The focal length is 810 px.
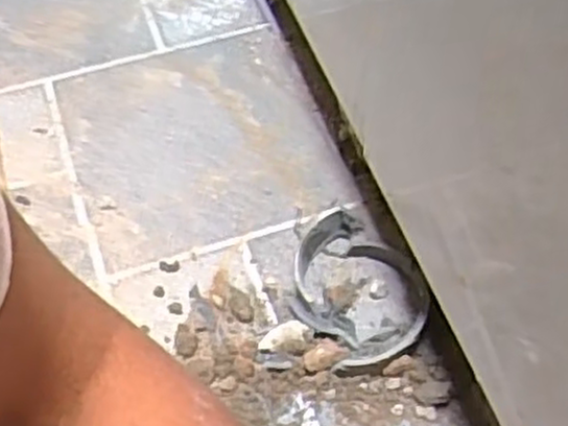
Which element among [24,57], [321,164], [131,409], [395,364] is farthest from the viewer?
[24,57]

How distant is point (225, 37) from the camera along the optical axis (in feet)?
2.305

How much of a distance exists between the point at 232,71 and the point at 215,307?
0.228 meters

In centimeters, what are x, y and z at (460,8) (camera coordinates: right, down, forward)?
(16.2, -18.7, 73.5)

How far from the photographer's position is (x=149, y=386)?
8.84 inches

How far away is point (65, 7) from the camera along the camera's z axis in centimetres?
72.4

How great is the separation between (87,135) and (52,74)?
0.242 feet

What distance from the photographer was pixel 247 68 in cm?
67.6

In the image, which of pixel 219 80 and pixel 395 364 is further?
pixel 219 80

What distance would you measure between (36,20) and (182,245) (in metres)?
0.279

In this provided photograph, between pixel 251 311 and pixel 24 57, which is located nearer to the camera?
pixel 251 311

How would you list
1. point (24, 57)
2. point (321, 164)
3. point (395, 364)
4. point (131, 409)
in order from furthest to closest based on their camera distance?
point (24, 57), point (321, 164), point (395, 364), point (131, 409)

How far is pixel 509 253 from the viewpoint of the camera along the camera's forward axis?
0.563 metres

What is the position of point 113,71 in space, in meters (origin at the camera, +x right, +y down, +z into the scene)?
(-0.142, -0.118, 0.674)

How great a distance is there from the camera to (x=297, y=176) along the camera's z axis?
602 millimetres

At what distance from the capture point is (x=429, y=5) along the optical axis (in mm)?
738

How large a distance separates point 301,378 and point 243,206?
0.474 feet

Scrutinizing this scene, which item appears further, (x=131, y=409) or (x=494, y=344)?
(x=494, y=344)

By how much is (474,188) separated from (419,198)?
0.143 ft

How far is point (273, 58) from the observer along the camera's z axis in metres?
0.682

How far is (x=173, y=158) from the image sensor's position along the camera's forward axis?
0.617m

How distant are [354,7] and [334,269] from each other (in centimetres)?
27.9

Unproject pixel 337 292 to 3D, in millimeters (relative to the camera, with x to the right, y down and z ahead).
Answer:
(36, 53, 535)
